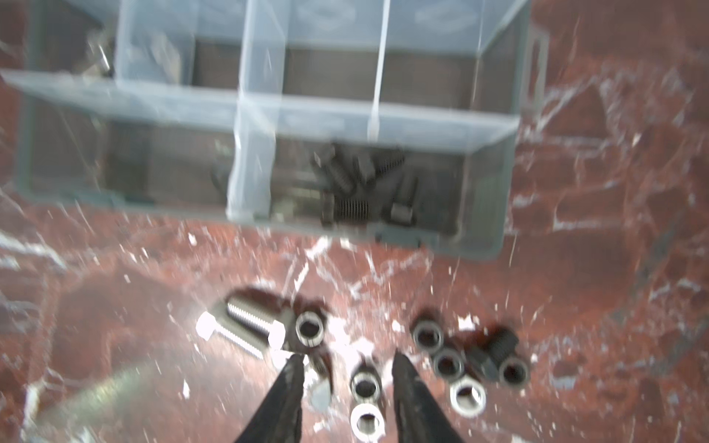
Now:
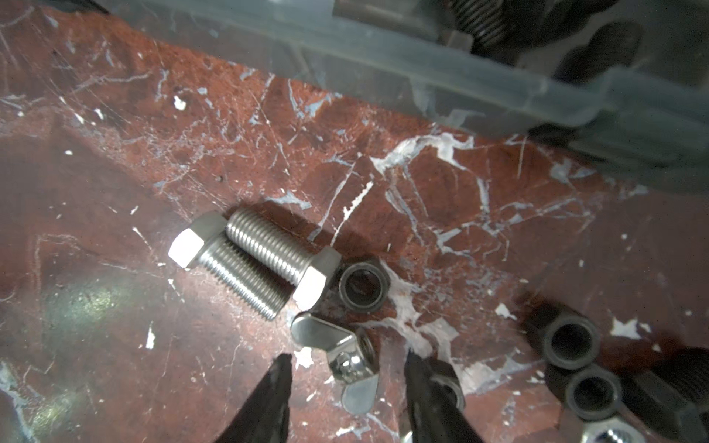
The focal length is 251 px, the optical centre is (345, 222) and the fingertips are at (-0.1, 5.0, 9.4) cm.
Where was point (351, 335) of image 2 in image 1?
[308, 359]
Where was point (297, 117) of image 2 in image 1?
[260, 235]
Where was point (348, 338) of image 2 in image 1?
[307, 361]
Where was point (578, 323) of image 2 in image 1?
[427, 327]
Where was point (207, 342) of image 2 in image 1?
[223, 382]
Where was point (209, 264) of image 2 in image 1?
[220, 332]
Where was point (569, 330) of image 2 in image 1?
[424, 332]
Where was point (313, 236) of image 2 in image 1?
[279, 300]
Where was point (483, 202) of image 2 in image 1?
[371, 265]
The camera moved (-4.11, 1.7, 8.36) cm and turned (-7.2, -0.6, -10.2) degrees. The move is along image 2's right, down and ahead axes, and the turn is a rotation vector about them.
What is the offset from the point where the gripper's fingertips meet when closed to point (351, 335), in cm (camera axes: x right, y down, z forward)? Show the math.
Match in image 1: (308, 359)
Lens distortion: small
Corrected for the turn = (308, 359) rotated by (7.2, 0.6, 10.2) degrees = (293, 313)
Shift in x = 293 - 351 = -58 px
Pixels from centre = 293 - 345 = -52 px
Depth = (focal length · move right - pixels from centre · move ahead) / shift = (251 · (-4.11) - (-52) · 8.36) / (-58) = (-1031.61 - (-434.72)) / (-58) = -596.89 / (-58) = 10.3 cm
Right of the camera ≈ 0.2 cm
Down from the camera ≈ 4.4 cm
From the fingertips = (right, down, depth) - fingertips = (0.2, 4.4, 10.3) - (-0.1, 5.0, 9.4) = (0.3, -0.6, 0.9) cm
Would closing now pinch that exact spot? maybe
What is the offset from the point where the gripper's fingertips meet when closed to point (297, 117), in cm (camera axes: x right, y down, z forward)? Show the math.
Match in image 1: (260, 235)
Lens distortion: small, but non-square pixels can throw off triangulation
Depth ≈ 11.1 cm
Right of the camera ≈ -2.1 cm
Down from the camera ≈ -4.4 cm
From the fingertips = (right, down, depth) - fingertips = (-2.1, -4.4, 11.1) - (-0.1, 5.0, 9.4) = (-2.0, -9.4, 1.7) cm
Would closing now pinch that exact spot? no
